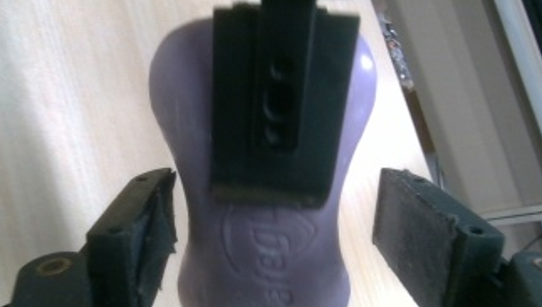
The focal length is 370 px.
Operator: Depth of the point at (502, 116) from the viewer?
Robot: 107.6 cm.
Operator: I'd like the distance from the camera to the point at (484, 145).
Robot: 112.1 cm.
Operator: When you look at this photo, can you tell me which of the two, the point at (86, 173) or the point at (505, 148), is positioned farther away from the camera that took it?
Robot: The point at (505, 148).
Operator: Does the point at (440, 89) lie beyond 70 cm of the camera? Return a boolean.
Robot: True
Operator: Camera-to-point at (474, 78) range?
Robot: 114.1 cm.
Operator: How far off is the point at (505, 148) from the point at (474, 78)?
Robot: 22.8 cm.
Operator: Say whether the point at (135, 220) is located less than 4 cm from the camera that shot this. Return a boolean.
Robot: False
